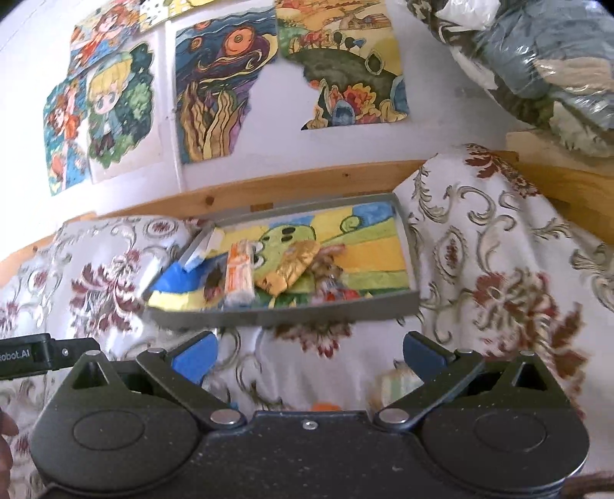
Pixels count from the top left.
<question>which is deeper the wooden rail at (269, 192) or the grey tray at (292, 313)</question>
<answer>the wooden rail</answer>
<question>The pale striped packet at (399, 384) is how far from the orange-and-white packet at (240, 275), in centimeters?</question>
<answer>23.9 centimetres</answer>
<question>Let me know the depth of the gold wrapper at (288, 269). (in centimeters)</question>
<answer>37.3 centimetres</answer>
